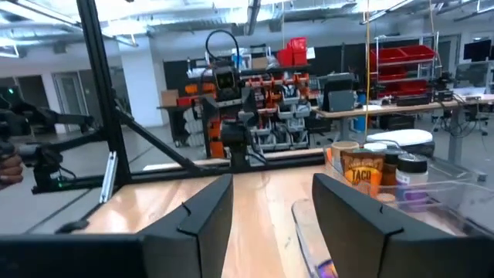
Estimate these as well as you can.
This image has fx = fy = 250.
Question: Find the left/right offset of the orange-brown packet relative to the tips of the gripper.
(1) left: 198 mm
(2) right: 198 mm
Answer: 2

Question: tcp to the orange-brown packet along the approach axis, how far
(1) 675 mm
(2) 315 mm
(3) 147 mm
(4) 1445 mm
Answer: 2

